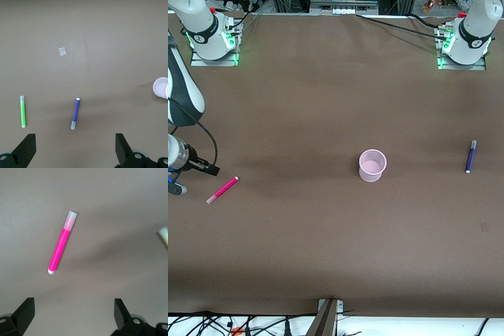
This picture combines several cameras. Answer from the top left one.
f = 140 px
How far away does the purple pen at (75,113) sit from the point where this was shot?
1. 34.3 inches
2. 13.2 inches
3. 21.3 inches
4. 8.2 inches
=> 3. 21.3 inches
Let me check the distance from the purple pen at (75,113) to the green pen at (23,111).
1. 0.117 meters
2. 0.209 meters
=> 2. 0.209 meters
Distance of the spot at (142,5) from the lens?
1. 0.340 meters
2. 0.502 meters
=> 2. 0.502 meters
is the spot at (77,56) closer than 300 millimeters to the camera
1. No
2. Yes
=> 1. No
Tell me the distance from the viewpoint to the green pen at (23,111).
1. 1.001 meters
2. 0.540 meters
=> 2. 0.540 meters
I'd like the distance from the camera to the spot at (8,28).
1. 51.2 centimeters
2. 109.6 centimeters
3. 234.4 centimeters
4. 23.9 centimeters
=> 1. 51.2 centimeters
